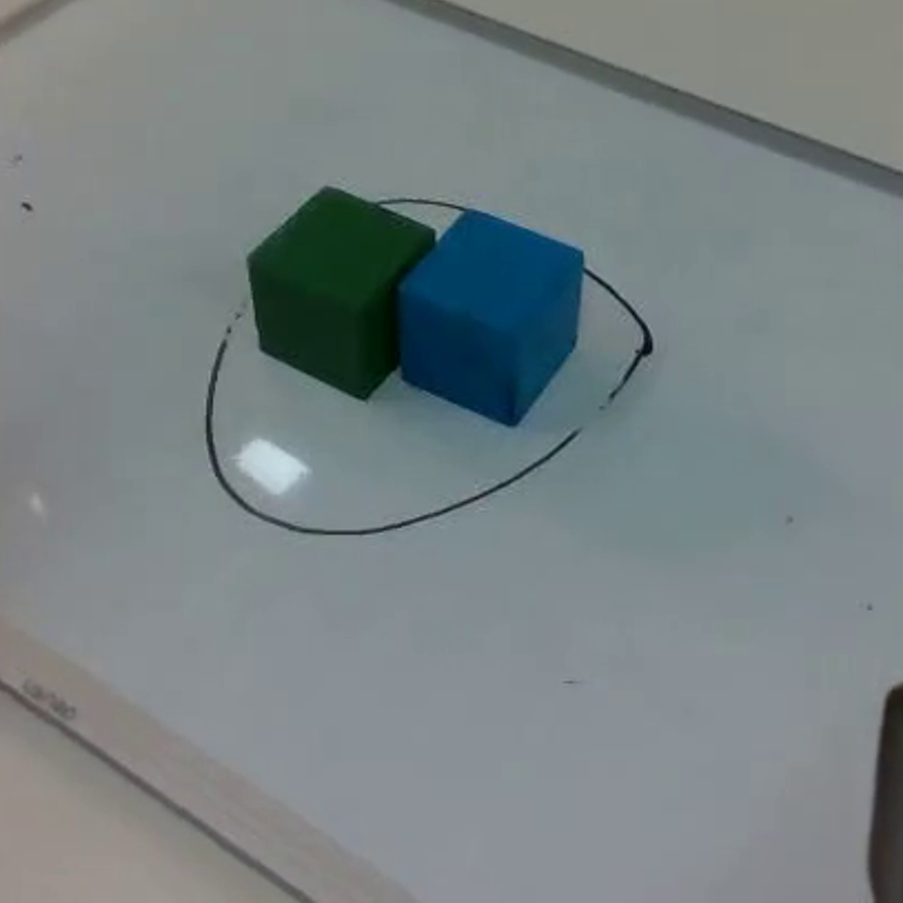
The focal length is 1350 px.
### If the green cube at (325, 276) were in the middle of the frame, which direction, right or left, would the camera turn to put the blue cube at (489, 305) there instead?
right

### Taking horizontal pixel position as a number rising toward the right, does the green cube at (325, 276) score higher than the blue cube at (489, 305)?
no

